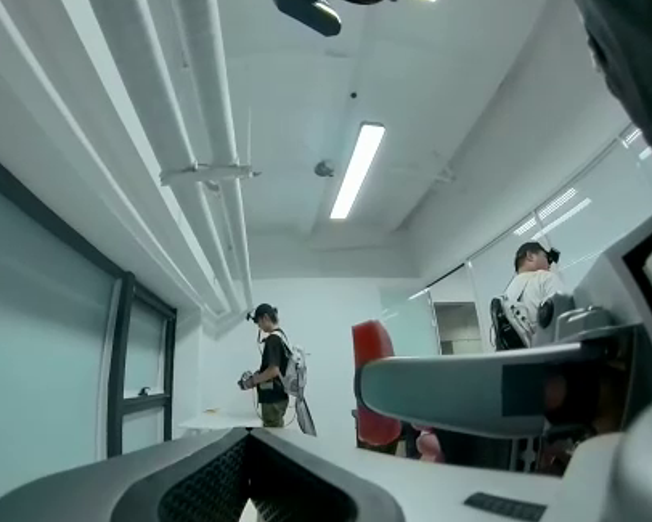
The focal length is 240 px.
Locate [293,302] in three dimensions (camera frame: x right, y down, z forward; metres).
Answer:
(-0.438, 0.566, 3.294)

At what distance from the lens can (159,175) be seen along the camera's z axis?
884 millimetres

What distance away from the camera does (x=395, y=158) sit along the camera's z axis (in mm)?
2856

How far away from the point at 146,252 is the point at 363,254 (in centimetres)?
325.7

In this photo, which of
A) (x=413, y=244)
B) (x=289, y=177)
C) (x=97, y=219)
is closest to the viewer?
(x=97, y=219)

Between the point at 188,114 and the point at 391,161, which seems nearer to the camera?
the point at 188,114

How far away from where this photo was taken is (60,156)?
46.4cm

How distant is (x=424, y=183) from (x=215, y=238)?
2.889 metres

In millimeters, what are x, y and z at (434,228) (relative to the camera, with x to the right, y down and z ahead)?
(1573, -490, 3661)

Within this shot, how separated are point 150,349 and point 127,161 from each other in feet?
4.812

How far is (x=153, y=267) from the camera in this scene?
1.200 meters

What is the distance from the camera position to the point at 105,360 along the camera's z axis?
2.947 ft

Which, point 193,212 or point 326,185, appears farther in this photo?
point 326,185

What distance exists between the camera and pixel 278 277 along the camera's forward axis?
3.423 meters

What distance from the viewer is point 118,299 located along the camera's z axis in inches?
42.96

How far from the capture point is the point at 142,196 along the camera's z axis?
982 mm

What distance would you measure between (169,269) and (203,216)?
1.522ft

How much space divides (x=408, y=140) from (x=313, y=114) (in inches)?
42.71

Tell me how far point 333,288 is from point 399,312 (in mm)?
1046

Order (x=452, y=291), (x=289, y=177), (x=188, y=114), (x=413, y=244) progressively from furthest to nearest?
(x=413, y=244)
(x=452, y=291)
(x=289, y=177)
(x=188, y=114)

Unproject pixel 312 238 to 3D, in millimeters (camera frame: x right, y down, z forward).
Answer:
(-204, -349, 3851)

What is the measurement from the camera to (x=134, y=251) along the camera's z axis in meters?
1.017

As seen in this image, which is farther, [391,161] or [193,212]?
[391,161]
